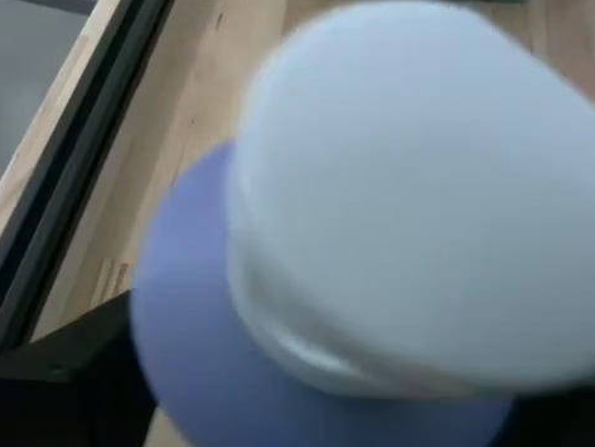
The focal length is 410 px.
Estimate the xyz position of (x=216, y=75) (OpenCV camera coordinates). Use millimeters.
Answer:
(-46, -84, 228)

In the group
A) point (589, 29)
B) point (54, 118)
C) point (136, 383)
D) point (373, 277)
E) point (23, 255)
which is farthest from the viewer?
point (589, 29)

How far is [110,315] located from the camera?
0.08 m

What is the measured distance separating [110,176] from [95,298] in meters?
0.06

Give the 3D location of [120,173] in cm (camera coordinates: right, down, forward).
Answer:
(-8.7, -2.5, 19.4)

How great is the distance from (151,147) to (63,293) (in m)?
0.08

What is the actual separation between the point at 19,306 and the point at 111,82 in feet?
0.38

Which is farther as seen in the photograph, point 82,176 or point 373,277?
point 82,176

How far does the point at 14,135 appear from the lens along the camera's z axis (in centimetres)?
108.5

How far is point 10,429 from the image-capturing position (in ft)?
0.14

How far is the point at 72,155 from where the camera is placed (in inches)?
7.12

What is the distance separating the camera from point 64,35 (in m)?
1.25

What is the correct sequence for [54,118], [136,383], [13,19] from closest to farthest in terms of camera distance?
1. [136,383]
2. [54,118]
3. [13,19]

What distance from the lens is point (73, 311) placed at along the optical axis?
165 millimetres

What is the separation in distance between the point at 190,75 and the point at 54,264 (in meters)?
0.12

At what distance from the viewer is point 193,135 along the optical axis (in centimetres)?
21.0

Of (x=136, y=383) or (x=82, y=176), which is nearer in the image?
(x=136, y=383)

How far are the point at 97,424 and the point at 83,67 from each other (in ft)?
0.63

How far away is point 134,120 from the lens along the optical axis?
0.680ft

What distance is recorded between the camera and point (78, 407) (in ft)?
0.19

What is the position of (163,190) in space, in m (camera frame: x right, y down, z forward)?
(-0.066, -0.016, 0.195)

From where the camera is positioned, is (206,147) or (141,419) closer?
(141,419)
